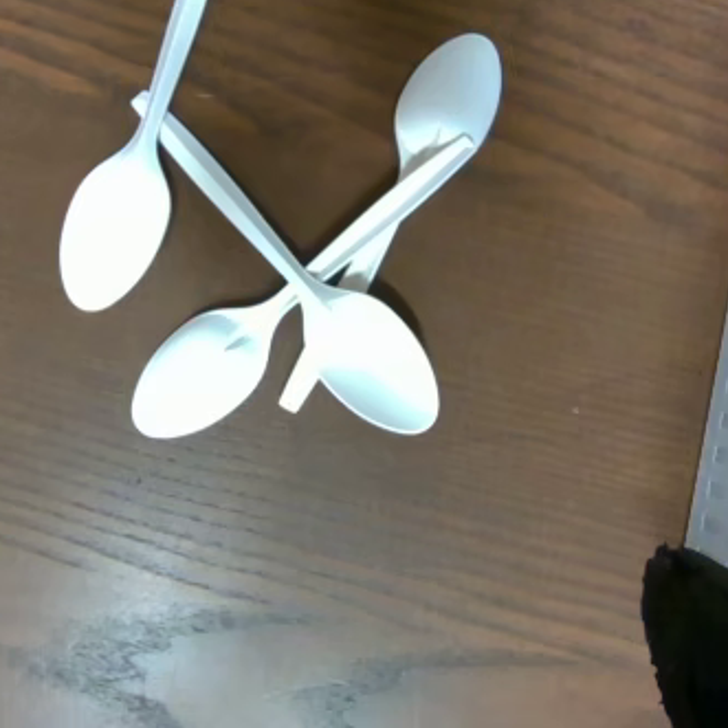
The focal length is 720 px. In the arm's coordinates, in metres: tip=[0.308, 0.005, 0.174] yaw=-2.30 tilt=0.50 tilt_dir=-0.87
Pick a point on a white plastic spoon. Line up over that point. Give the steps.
White plastic spoon: at (205, 366)
Where the gripper would land: (260, 438)
Gap right in the image ≈ -0.021 m
Gap up in the image ≈ 0.028 m
Image right, in the arm's axes = (cos(yaw), sin(yaw)) = (cos(-2.30), sin(-2.30)) = (-0.666, -0.746)
Image up, in the arm's axes = (-sin(yaw), cos(yaw)) = (0.746, -0.666)
Move = gap right × image right + gap up × image up = -0.021 × (-0.666, -0.746) + 0.028 × (0.746, -0.666) = (0.035, -0.003) m
Goal = tip + move = (0.308, 0.005) + (0.035, -0.003) = (0.343, 0.002) m
Length of the move = √(0.035² + (-0.003)²) = 0.035 m
Lined up before moving (within 0.02 m)? 0.035 ≥ 0.02, so no
